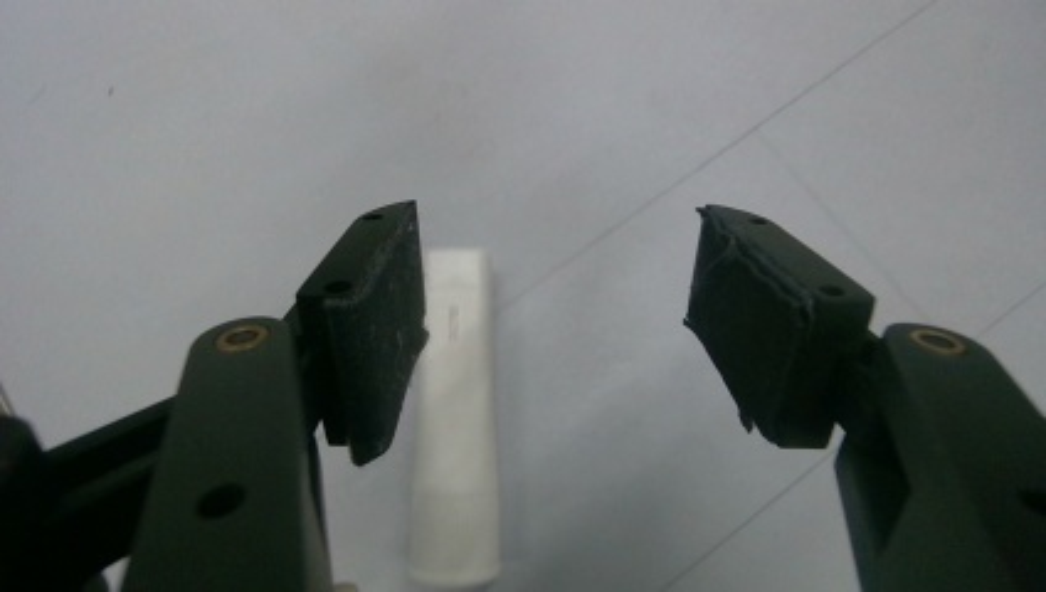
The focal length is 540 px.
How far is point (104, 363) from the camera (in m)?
0.173
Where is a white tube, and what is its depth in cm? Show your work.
Position in the image: (455, 524)
Edge pixels: (418, 418), (492, 418)
Span in pixels = 492 − 418 = 74 px
Real span ≈ 2.0 cm
Distance = focal length × real span ÷ span in pixels = 540 × 2.0 ÷ 74 = 14.6 cm
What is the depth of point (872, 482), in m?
0.072
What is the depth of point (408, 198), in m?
0.180
